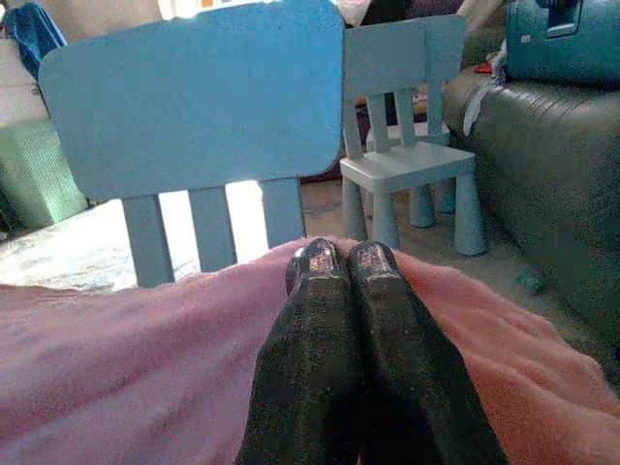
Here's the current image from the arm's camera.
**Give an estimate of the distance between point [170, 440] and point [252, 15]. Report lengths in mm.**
435 millimeters

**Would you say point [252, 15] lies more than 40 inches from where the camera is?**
no

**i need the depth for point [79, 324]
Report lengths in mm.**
125 millimeters

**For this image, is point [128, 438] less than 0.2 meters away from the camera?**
yes

